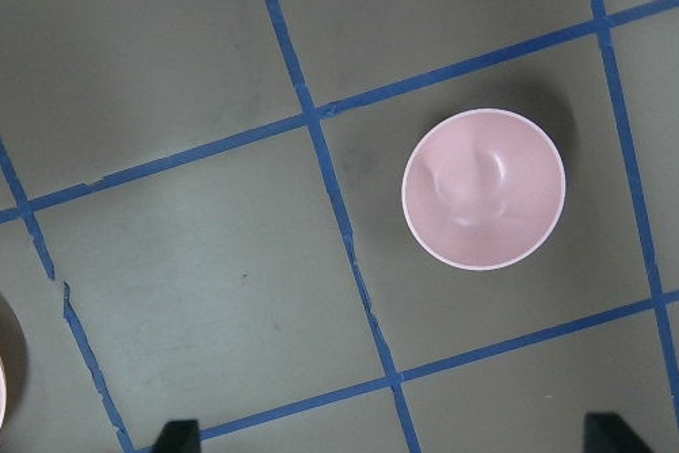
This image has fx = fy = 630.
Q: Let me know the depth of the bowl at pixel (484,174).
A: 0.508 m
Q: Left or right of the claw is the bowl at pixel (484,174)?
A: right
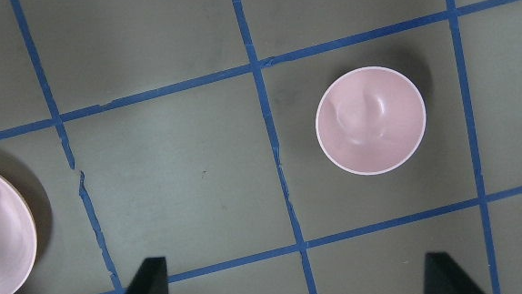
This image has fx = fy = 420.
Q: Let me know the depth of the bowl at pixel (370,124).
A: 0.510 m
Q: Left or right of the claw is the bowl at pixel (370,124)?
A: right
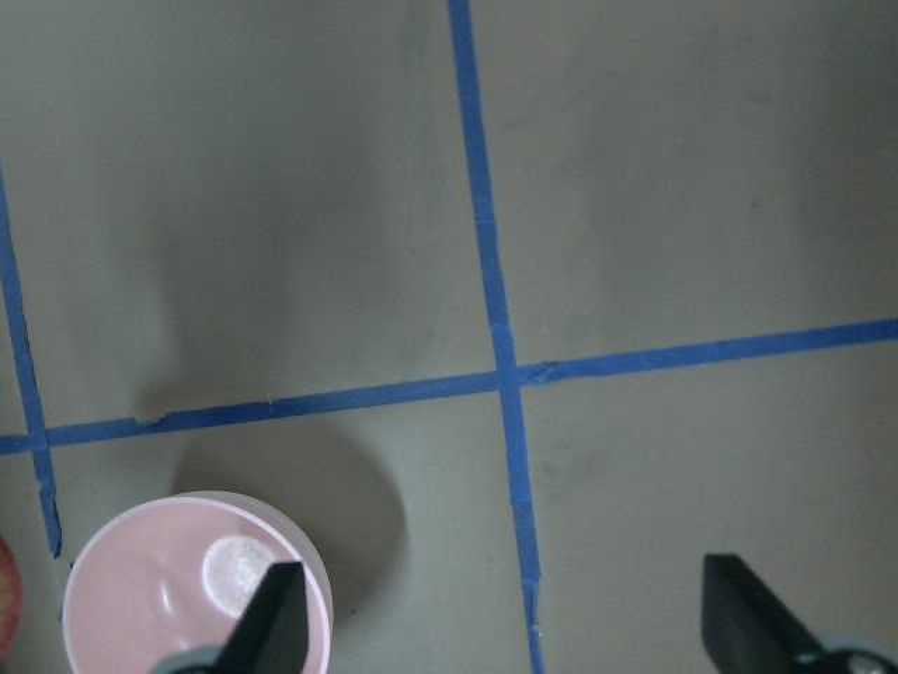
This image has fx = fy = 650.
Q: Let me know the depth of the apple.
A: 0.230 m
Q: Left or right of the claw is the apple?
A: left
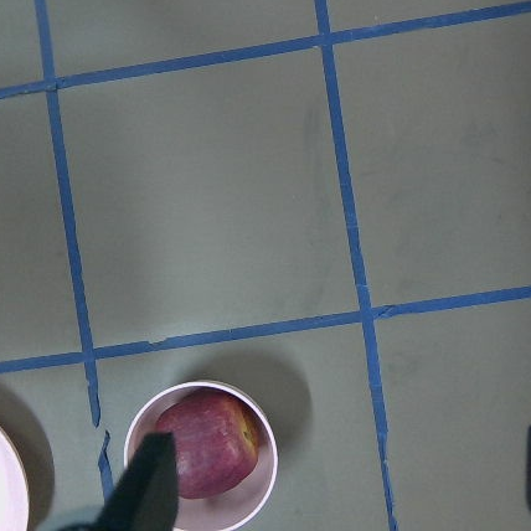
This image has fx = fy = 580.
Q: Let me know the depth of the bowl at pixel (226,511).
A: 0.470 m
Q: Left or right of the claw is the apple?
A: left
